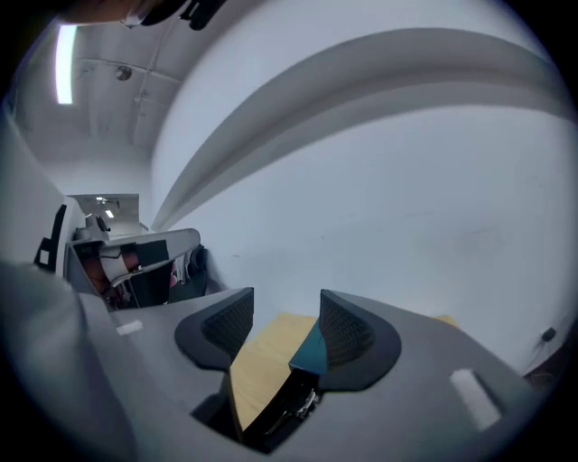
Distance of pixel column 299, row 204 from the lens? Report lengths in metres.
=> roughly 0.452m
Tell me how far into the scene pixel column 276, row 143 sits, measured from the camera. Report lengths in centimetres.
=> roughly 47.2cm
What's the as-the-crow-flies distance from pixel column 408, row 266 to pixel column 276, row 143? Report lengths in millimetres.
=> roughly 595mm
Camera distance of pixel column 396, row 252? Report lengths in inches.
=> roughly 12.3in
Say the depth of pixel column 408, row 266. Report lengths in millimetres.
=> roughly 294mm
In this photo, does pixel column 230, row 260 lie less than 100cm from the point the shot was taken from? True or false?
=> true
